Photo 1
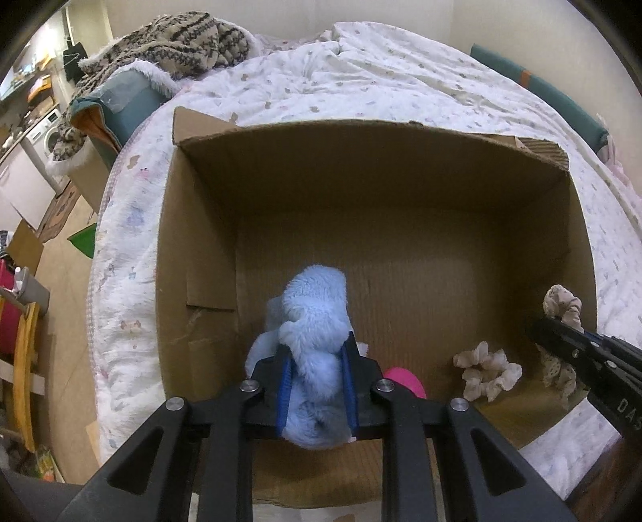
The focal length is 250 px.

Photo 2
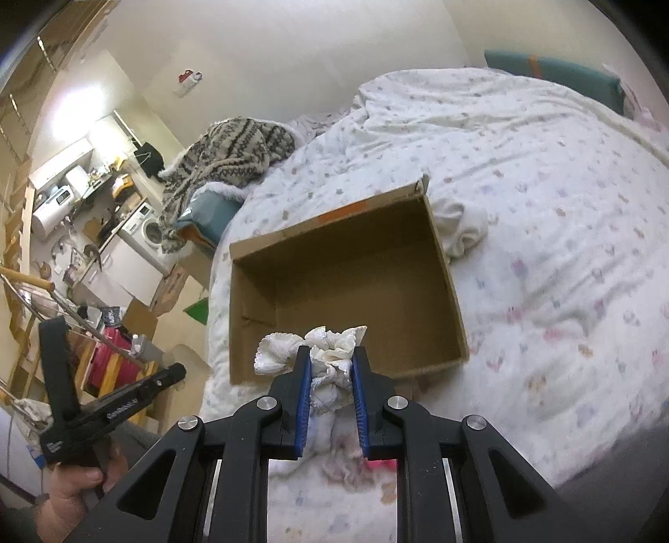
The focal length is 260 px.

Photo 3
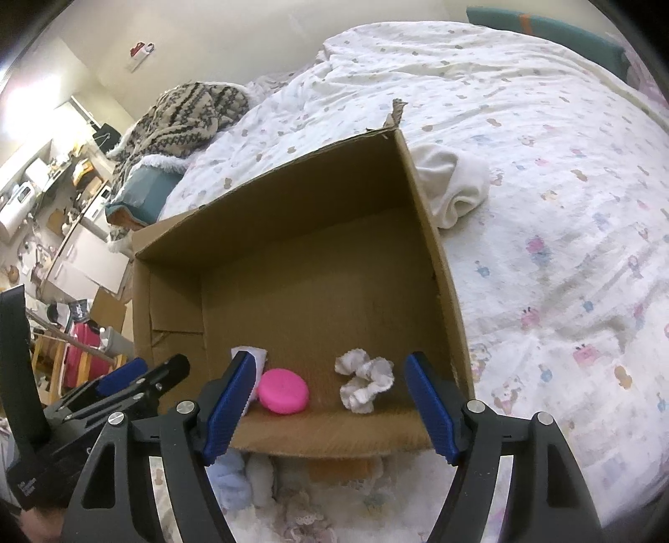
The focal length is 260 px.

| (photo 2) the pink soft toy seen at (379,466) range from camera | 231 millimeters |
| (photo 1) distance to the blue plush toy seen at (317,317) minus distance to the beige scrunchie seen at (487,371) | -58 millimeters |
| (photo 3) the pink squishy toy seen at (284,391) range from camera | 212 millimeters |
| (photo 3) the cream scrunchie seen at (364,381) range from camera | 194 millimeters |
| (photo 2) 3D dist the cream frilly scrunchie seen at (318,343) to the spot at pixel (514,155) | 607 millimeters |
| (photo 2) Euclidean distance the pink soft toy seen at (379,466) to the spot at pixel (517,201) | 455 millimeters |
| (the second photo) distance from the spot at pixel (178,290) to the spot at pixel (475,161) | 2410 millimeters |
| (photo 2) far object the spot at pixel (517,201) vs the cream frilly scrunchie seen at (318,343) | the spot at pixel (517,201) |
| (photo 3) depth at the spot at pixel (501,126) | 270 millimeters |
